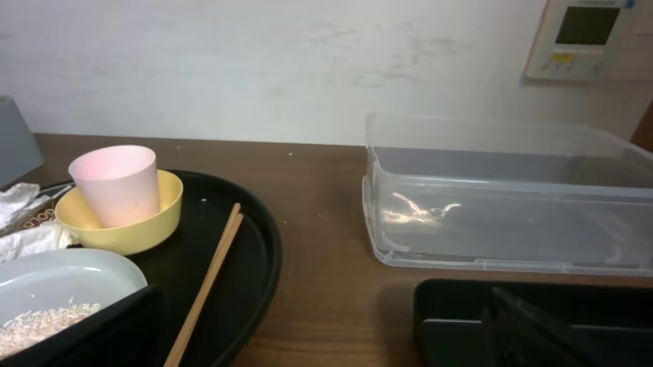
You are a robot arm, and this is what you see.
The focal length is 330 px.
(1) Where do I need to move, side to side and up and down, to be pointing at the shallow black tray at [608, 311] in m?
Solution: 0.242 m to the right, then 0.145 m down
(2) do i go right to grab the pink cup?
Solution: no
(3) In the gripper's own coordinates, how far up or down is the chopstick from its approach axis in m?
Solution: 0.137 m down
(4) How far does the TCP still need to travel forward to reach the level of the chopstick in m?
Solution: roughly 0.106 m
(5) How far does the hand have to reach forward to get level with the pink cup in m?
Solution: roughly 0.207 m
